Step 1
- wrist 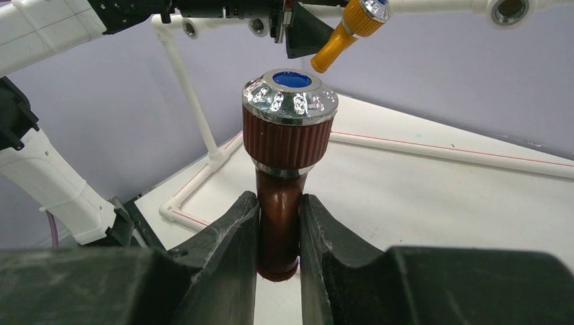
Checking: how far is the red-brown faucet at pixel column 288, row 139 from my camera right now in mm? 101 mm
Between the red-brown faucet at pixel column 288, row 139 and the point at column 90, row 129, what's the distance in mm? 755 mm
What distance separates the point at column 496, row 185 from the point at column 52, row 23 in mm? 738 mm
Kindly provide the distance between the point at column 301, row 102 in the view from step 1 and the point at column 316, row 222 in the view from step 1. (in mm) 41 mm
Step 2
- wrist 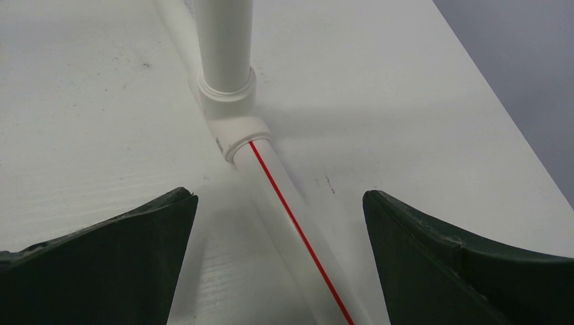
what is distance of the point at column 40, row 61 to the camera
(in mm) 214 mm
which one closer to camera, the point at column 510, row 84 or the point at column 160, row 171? the point at column 160, row 171
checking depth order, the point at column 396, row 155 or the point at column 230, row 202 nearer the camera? the point at column 230, row 202
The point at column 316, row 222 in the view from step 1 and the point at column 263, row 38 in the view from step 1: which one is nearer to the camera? the point at column 316, row 222 in the view from step 1
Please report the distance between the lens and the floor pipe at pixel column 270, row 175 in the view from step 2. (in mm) 171 mm
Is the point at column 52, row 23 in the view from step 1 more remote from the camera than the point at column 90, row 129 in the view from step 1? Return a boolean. false
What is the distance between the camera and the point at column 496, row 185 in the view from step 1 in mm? 574 mm
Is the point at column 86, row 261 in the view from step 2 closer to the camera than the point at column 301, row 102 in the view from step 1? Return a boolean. true
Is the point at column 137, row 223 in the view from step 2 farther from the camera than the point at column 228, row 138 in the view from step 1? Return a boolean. false
